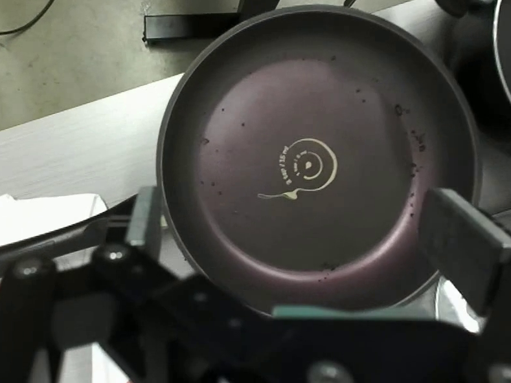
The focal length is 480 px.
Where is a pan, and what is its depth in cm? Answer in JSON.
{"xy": [318, 125], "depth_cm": 51.5}
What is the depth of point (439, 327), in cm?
9.5
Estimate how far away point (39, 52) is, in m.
1.463
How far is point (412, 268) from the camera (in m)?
0.475
